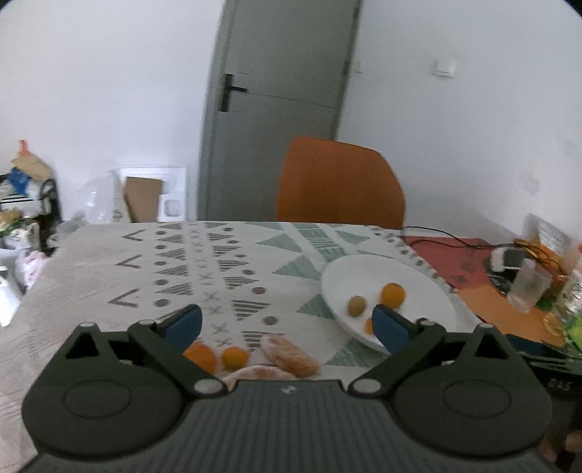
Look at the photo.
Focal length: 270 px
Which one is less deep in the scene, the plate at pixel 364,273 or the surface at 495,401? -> Should be the surface at 495,401.
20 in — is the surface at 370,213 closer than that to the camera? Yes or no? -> No.
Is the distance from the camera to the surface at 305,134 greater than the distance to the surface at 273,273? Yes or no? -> Yes.
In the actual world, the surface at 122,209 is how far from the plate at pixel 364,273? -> Looks like 55.2 in.
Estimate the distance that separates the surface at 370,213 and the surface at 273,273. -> That's roughly 18.1 in.
